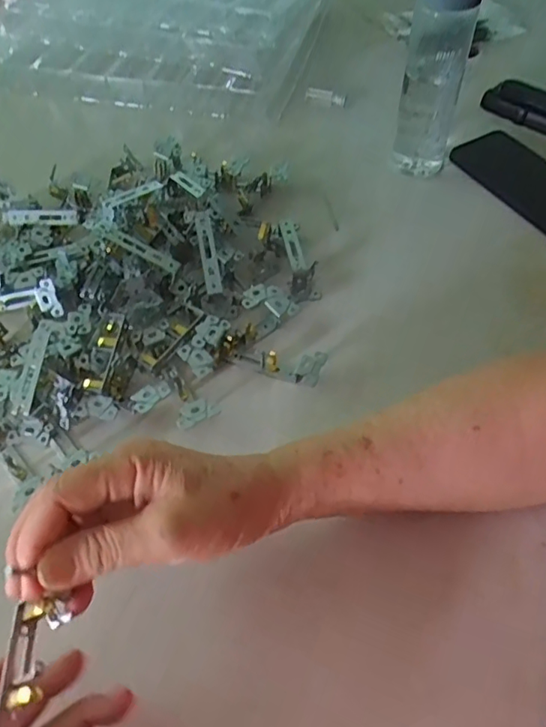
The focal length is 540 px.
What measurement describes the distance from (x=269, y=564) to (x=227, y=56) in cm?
62.4

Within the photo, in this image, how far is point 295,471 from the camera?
1.028ft

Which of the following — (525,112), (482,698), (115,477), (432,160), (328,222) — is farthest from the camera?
(525,112)

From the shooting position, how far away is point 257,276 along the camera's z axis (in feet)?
1.718

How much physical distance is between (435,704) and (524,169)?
56.3cm

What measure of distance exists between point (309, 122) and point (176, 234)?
31.6cm

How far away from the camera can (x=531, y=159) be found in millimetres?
635

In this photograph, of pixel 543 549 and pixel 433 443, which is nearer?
pixel 433 443

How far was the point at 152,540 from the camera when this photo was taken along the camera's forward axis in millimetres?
269

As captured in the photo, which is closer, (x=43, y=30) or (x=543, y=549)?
(x=543, y=549)

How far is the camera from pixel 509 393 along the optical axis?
34.4cm

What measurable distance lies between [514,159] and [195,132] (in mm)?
391

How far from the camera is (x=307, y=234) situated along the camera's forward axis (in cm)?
56.4

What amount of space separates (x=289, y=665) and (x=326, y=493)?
108 mm

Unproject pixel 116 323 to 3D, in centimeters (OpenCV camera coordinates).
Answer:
(-13.2, -3.4, 46.0)

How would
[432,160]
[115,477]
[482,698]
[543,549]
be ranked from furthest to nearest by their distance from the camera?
[432,160] → [543,549] → [482,698] → [115,477]

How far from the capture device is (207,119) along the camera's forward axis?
0.680 m

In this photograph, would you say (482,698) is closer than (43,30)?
Yes

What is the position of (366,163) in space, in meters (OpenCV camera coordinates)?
(0.116, -0.249, 0.678)

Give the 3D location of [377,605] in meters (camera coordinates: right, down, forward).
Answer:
(0.066, 0.153, 0.345)

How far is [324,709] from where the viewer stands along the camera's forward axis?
12.56 inches

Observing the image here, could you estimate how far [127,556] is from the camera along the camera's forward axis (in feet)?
0.888

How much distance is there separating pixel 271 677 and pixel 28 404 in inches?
10.12
